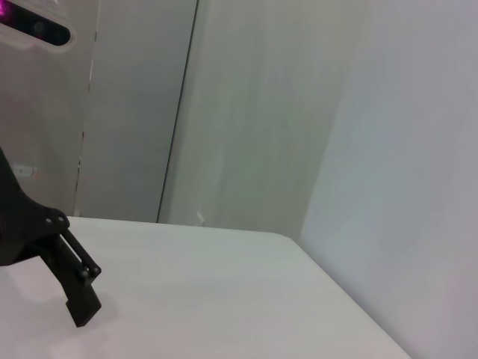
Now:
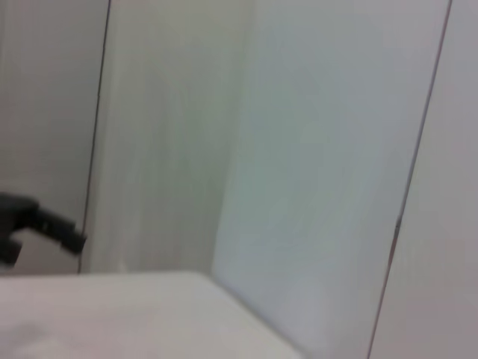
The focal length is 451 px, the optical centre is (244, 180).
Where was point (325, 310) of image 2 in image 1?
[463, 310]
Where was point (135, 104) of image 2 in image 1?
[231, 41]
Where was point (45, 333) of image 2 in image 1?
[121, 289]
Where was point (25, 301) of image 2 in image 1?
[102, 247]
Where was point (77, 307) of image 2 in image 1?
[157, 261]
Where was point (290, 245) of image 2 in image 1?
[418, 221]
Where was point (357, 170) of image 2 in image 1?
out of view
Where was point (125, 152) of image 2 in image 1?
[216, 95]
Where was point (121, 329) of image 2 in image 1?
[205, 295]
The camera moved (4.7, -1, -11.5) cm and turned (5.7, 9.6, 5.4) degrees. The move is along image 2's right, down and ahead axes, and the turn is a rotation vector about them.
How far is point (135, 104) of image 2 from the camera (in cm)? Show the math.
Match in image 1: (231, 41)
Lens distortion: small
Corrected for the turn = (231, 41) rotated by (-5.7, -9.6, -5.4) degrees = (145, 92)
Parallax in y = 92 − 104 = -12 px
Pixels from centre = 92 − 180 = -88 px
Depth = (focal length × move down − pixels from centre × move ahead) / parallax = (451 × (-1) − (-88) × (-11.5)) / (-12) = (-451 − 1012) / (-12) = -1463 / (-12) = 121.9 cm
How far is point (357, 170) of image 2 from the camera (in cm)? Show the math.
Match in image 1: out of view, so can't triangulate
Estimated depth ≈ 55.1 cm
